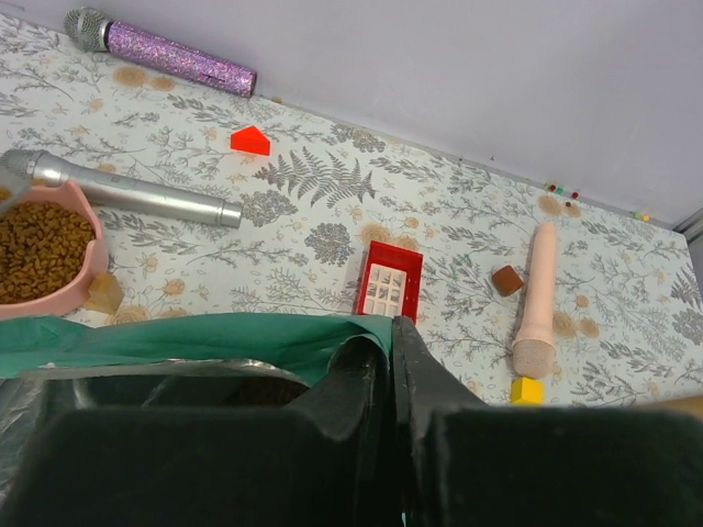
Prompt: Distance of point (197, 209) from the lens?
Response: approximately 532 millimeters

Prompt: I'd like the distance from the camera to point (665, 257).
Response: approximately 696 millimeters

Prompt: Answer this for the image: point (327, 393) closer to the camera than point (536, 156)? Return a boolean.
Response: true

